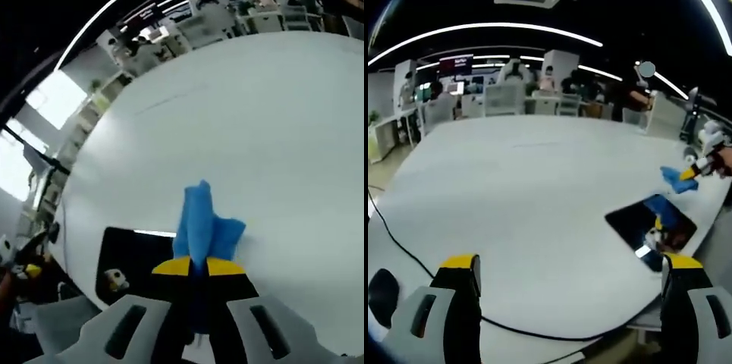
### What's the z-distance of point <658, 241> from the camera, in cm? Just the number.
24.6

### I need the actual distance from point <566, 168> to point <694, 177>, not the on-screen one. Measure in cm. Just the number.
37.1

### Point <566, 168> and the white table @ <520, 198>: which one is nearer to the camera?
white table @ <520, 198>

